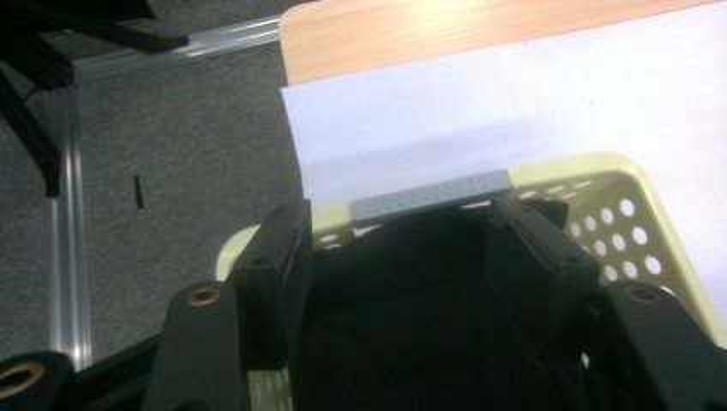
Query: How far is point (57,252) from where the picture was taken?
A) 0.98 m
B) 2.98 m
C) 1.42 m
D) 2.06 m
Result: A
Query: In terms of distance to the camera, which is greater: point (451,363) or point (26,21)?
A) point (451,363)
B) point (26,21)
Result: B
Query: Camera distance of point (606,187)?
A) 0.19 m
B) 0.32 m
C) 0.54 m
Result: A
